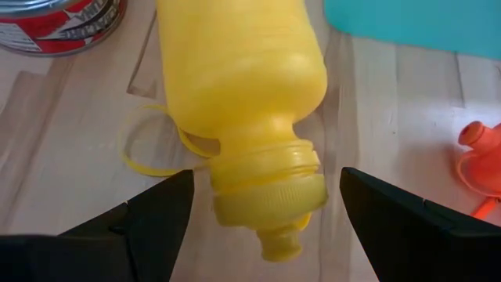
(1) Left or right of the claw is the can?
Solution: Left, that's it.
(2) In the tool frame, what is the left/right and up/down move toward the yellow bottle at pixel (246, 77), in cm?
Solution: Needs 1.1 centimetres to the left and 4.5 centimetres up to point at the yellow bottle at pixel (246, 77).
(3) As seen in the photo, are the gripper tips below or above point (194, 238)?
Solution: In the photo, the gripper tips are above point (194, 238).
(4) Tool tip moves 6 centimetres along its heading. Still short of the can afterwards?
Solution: Nope.
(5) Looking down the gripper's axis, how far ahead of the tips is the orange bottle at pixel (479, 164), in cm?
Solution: Around 4.2 centimetres forward.
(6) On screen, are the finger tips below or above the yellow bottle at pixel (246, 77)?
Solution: In the frame, the finger tips are below the yellow bottle at pixel (246, 77).
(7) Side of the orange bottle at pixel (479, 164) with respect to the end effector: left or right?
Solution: Right, I think.
